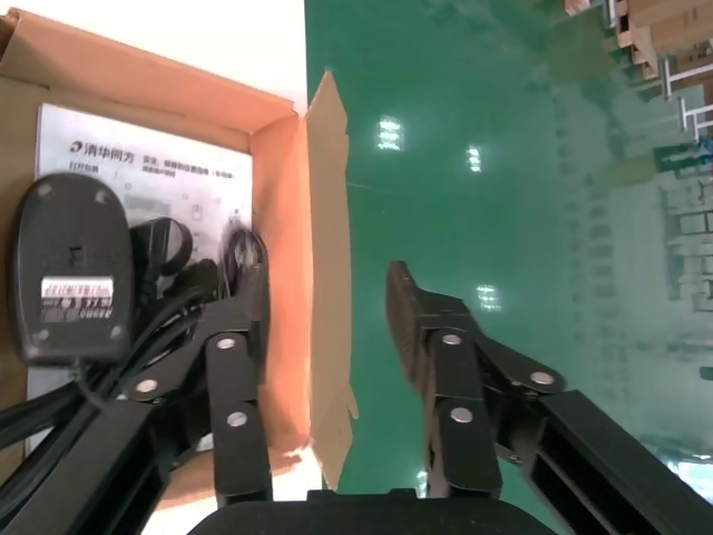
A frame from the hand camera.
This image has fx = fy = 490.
Q: Measure the mouse for me, longest side.
A: 0.094 m
Q: What is the distance between the camera and the mouse?
A: 0.234 m
Q: depth of the printed leaflet
A: 0.304 m
